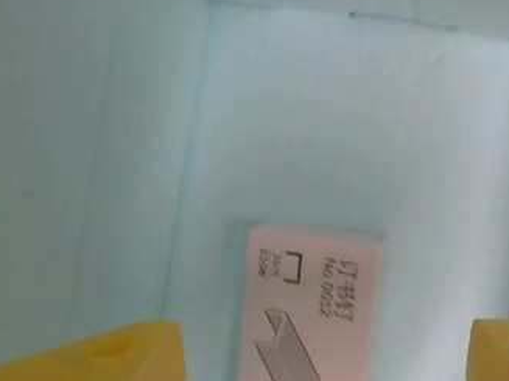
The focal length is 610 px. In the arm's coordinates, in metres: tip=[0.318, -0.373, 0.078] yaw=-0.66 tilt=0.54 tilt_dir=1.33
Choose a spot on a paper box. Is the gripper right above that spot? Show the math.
Paper box: pixel (433, 142)
Spot straight below the gripper: (370, 292)
Gap right in the picture: about 0.013 m
Gap up in the picture: about 0.033 m
Picture right, in the arm's axes = (cos(yaw), sin(yaw)) = (cos(-0.66), sin(-0.66)) = (0.790, -0.613)
Picture up, in the arm's axes = (-sin(yaw), cos(yaw)) = (0.613, 0.790)
Move = gap right * picture right + gap up * picture up = 0.013 * (0.790, -0.613) + 0.033 * (0.613, 0.790) = (0.030, 0.018) m
Goal = tip + move = (0.318, -0.373) + (0.030, 0.018) = (0.348, -0.355) m
Distance to move = sqrt(0.030^2 + 0.018^2) = 0.035 m
Lined up (within 0.02 m)? 0.035 >= 0.02, so no
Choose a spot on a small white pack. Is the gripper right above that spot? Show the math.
Small white pack: pixel (305, 366)
Spot straight below the gripper: (370, 292)
Gap right in the picture: about -0.015 m
Gap up in the picture: about -0.017 m
Picture right, in the arm's axes = (cos(yaw), sin(yaw)) = (cos(-0.66), sin(-0.66)) = (0.790, -0.613)
Picture up, in the arm's axes = (-sin(yaw), cos(yaw)) = (0.613, 0.790)
Move = gap right * picture right + gap up * picture up = -0.015 * (0.790, -0.613) + (-0.017) * (0.613, 0.790) = (-0.022, -0.004) m
Goal = tip + move = (0.318, -0.373) + (-0.022, -0.004) = (0.296, -0.377) m
Distance to move = sqrt((-0.022)^2 + (-0.004)^2) = 0.022 m
Lined up (within 0.02 m)? 0.022 >= 0.02, so no
